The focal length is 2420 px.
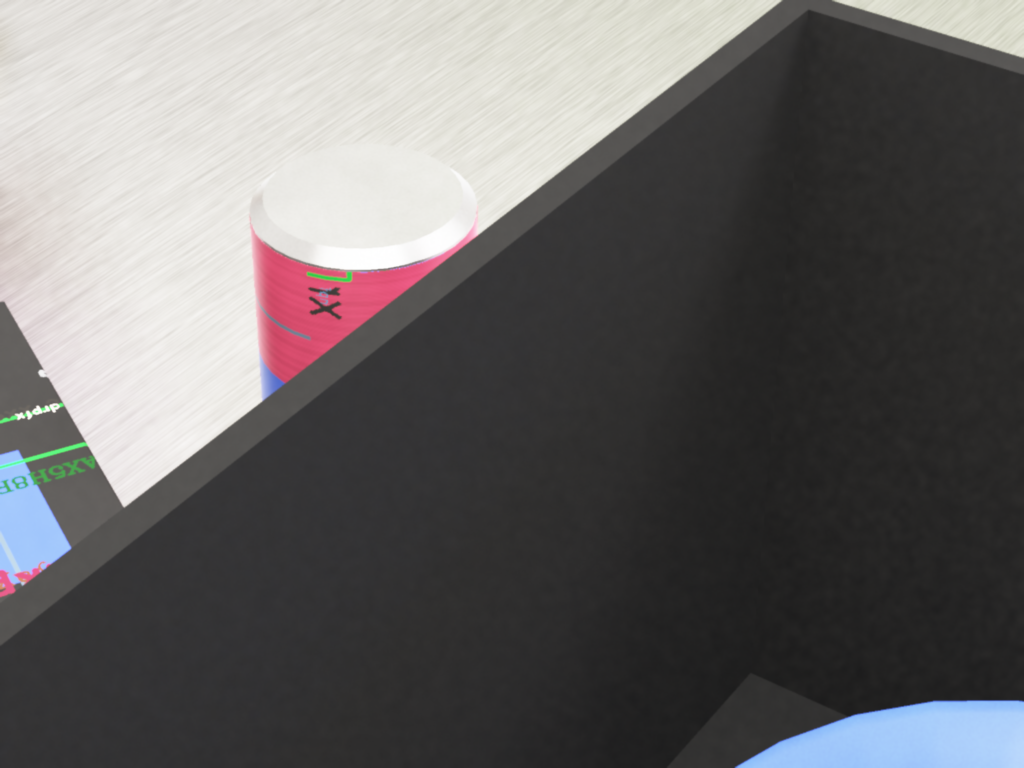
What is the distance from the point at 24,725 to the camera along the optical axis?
413 millimetres

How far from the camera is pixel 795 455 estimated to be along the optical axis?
0.66 metres

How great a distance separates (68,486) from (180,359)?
14.8cm

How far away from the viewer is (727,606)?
67.8 cm

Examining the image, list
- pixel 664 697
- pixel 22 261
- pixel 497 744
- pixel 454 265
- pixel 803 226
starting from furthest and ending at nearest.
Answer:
pixel 22 261 → pixel 664 697 → pixel 803 226 → pixel 497 744 → pixel 454 265

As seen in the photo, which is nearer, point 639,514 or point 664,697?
point 639,514

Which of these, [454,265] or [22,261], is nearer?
[454,265]

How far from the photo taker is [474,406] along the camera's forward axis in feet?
1.68

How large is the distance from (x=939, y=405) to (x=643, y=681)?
10.7 cm

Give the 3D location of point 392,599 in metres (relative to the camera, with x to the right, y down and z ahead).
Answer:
(-0.025, 0.045, 0.510)

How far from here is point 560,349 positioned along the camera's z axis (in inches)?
21.08

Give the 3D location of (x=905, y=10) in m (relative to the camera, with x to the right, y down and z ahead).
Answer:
(0.172, -0.163, 1.059)

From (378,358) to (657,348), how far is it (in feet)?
0.41

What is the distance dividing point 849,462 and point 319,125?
387 millimetres

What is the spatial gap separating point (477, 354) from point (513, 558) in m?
0.07

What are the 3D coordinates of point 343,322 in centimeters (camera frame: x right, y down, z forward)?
(-4.8, -1.7, 68.8)

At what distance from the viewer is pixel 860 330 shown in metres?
0.62

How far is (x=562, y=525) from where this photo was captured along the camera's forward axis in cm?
56.8

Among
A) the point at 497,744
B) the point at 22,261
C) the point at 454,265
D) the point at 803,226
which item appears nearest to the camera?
the point at 454,265

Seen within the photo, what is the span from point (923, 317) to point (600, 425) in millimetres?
98

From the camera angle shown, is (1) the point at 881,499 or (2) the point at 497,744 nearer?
(2) the point at 497,744

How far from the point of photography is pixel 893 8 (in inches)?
41.75

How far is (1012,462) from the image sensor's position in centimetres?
61.7
